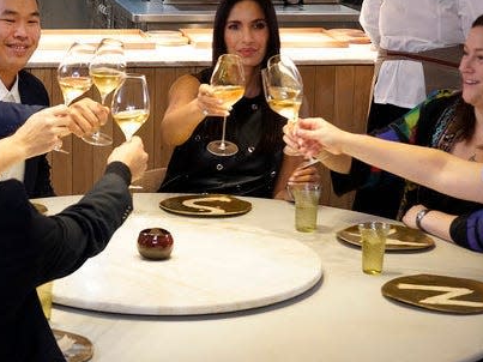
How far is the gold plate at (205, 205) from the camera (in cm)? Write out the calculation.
Edge pixels: (159, 206), (252, 206)
Real size ≈ 25.5 cm
Apparent size = 252 − 159 = 93 px
Focal length ≈ 1350 px
Distance = focal length × real size / apparent size = 1350 × 25.5 / 93 = 370.2 cm
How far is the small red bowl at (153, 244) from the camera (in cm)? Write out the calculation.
Edge pixels: (136, 244), (174, 244)
Real size ≈ 8.6 cm
Apparent size = 174 − 136 = 38 px
Distance = focal length × real size / apparent size = 1350 × 8.6 / 38 = 305.5 cm
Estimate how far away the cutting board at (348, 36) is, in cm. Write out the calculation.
Edge pixels: (327, 34), (366, 35)
Real size ≈ 17.4 cm
Apparent size = √((366 − 327)² + (35 − 34)²) = 39 px
Distance = focal length × real size / apparent size = 1350 × 17.4 / 39 = 602.3 cm
